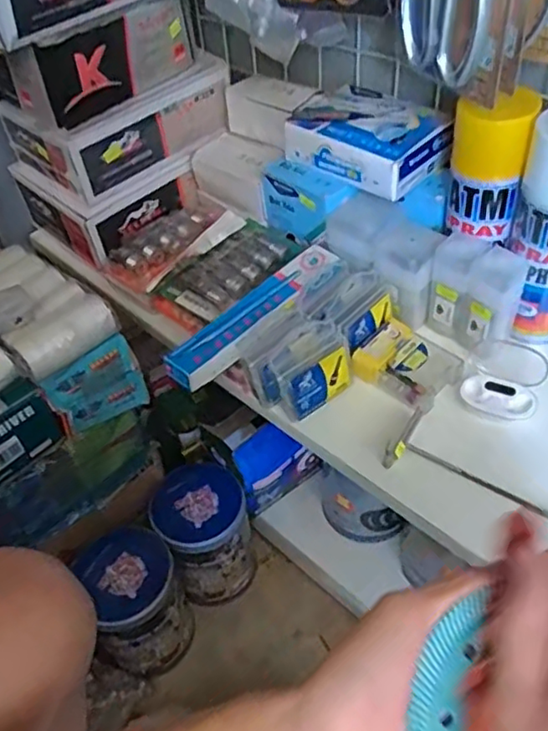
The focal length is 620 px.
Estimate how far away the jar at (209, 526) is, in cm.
78.9
